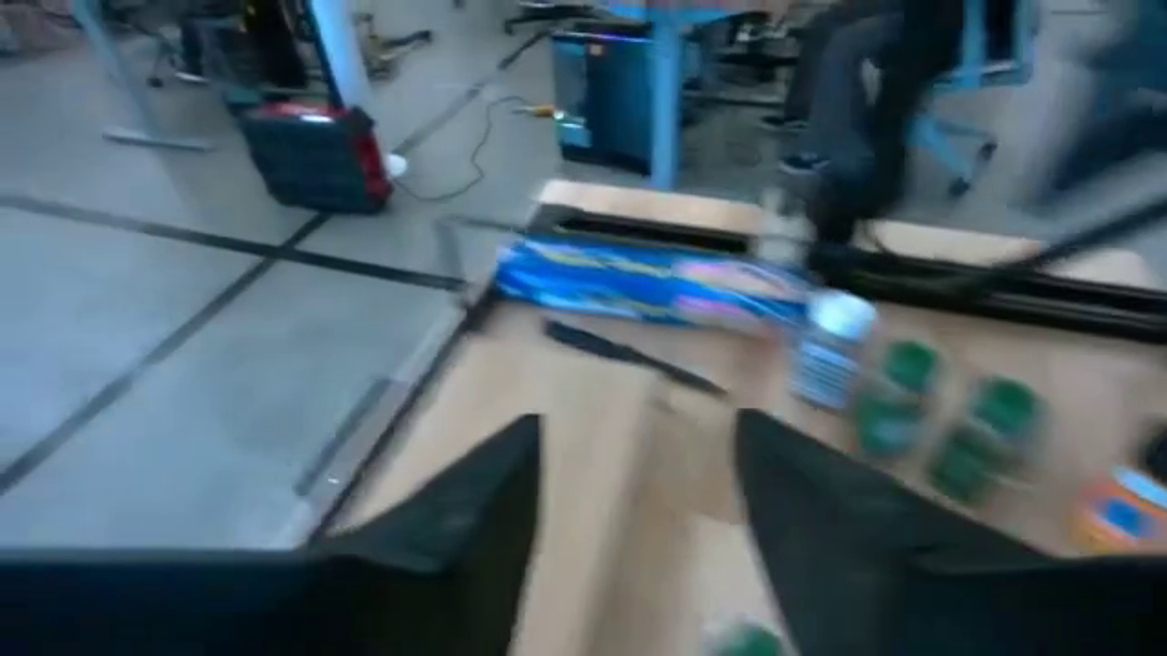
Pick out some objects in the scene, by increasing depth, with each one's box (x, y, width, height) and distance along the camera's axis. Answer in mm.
1. green spice bottle: [930, 377, 111, 126]; 423 mm
2. green spice bottle: [855, 341, 84, 116]; 483 mm
3. blue cardboard box: [494, 233, 314, 100]; 639 mm
4. black computer tower: [553, 22, 100, 153]; 2467 mm

